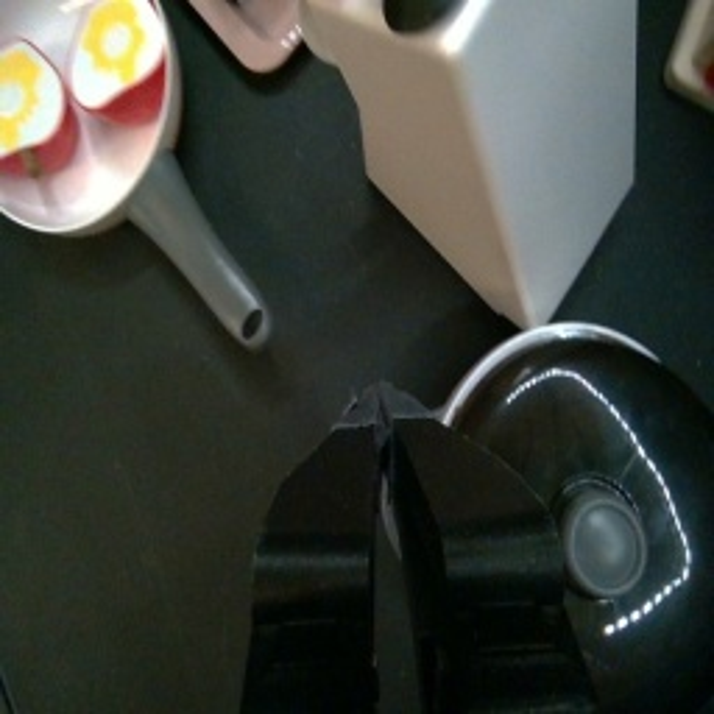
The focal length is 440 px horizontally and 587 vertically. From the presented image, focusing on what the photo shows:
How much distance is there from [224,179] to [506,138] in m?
0.17

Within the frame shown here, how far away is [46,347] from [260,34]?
190mm

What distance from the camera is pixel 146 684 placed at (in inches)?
9.67

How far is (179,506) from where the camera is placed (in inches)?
9.81

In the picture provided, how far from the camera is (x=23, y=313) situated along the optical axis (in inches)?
10.34

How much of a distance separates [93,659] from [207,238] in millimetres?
193

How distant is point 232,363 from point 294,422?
4.4cm

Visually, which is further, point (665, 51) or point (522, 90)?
point (665, 51)

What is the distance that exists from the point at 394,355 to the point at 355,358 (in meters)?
0.02

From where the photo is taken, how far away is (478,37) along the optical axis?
120 millimetres

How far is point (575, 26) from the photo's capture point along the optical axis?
143 millimetres

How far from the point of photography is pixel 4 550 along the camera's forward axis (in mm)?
258

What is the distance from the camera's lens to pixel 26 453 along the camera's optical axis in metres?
0.26

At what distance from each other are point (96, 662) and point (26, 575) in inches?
2.26

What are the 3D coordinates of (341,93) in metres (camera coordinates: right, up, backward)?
(-0.010, 0.115, -0.255)

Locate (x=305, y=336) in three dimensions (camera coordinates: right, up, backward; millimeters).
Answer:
(-30, 8, -248)

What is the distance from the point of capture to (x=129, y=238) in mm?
260

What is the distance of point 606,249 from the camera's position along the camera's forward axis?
0.762 feet

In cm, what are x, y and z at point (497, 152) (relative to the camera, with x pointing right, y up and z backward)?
(4.6, 5.1, -14.5)

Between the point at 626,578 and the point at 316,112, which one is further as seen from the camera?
the point at 316,112
